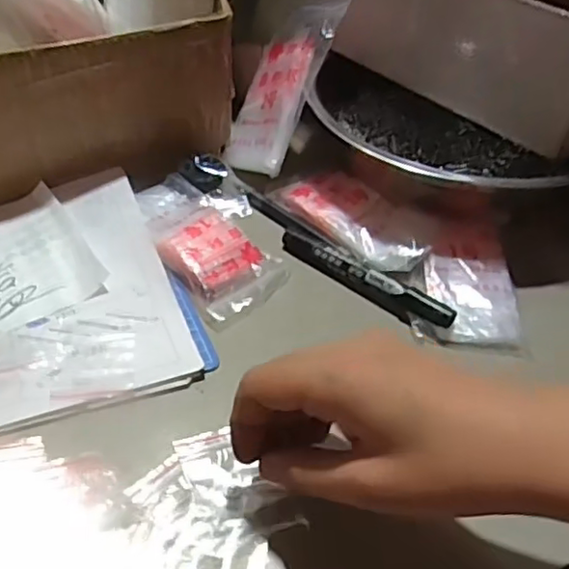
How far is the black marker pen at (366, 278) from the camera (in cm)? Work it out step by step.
Edge pixels: (282, 241), (452, 326)
Actual size across the line of sight: about 13.0 cm
Size in pixels = sqrt((452 - 282)^2 + (326 - 241)^2) = 190 px
Focal length: about 630 px
Distance = focal length * actual size / size in pixels = 630 * 13.0 / 190 = 43.1 cm
